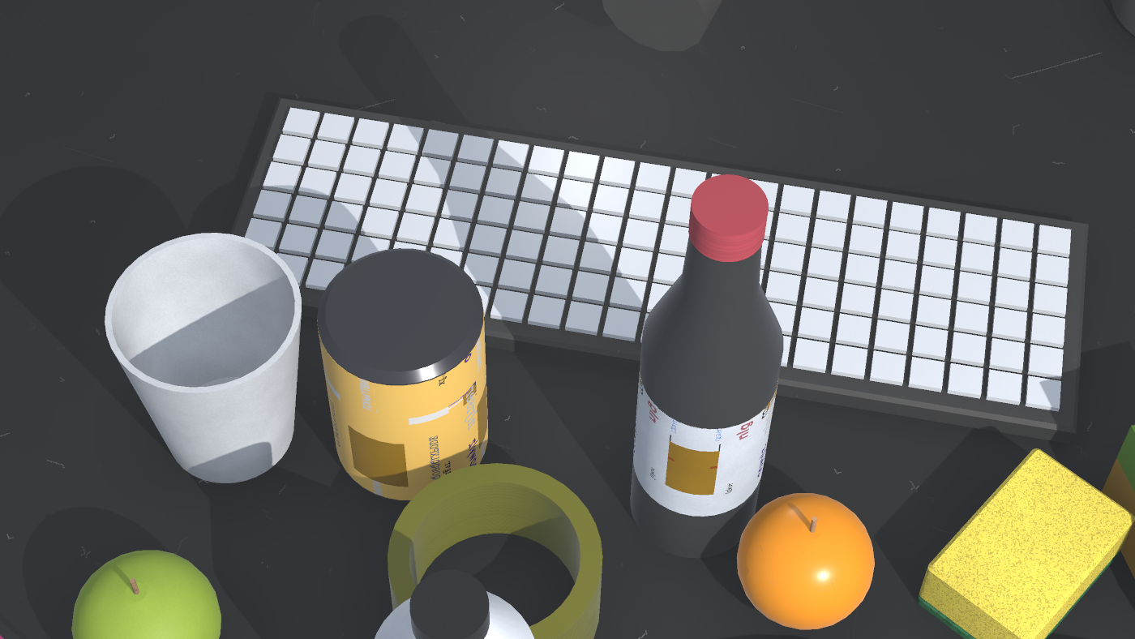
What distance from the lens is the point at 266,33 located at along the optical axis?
3.789ft

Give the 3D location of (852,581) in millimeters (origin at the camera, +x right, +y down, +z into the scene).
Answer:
(126, 116, 912)

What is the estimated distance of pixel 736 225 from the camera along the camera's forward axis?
79.1 centimetres

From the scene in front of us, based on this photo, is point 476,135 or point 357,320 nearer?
point 357,320

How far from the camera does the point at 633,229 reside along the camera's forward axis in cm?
105.8

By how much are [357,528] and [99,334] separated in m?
0.17

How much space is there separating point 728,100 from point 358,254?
0.751 ft

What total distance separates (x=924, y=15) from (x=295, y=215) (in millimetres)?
378

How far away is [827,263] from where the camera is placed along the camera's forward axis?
1.05 metres

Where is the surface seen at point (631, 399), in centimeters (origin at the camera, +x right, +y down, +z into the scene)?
(3.1, 3.9, 101.9)

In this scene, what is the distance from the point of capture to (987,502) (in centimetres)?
94.8

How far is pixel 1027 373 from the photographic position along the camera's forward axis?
1.01 metres

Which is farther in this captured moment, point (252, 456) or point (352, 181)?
point (352, 181)

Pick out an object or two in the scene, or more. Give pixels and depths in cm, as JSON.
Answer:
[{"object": "sponge", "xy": [1025, 555], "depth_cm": 93.1}, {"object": "can", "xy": [404, 370], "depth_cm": 89.5}]

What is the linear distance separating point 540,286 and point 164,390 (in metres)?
0.22

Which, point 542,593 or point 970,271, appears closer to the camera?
point 542,593

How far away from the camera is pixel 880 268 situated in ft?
3.44

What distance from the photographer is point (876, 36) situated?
1159 millimetres
